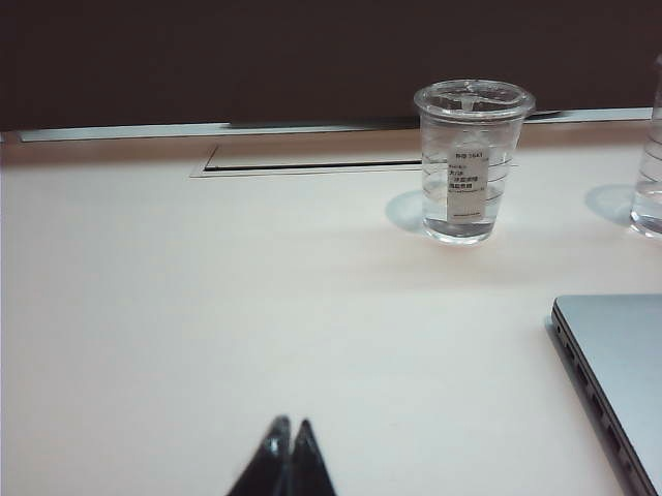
In the left-right direction, the laptop seen at 621,362 is displaced from the claw by 17.2 centimetres to the right.
In camera coordinates, the laptop seen at 621,362 has a depth of 27.6 centimetres.
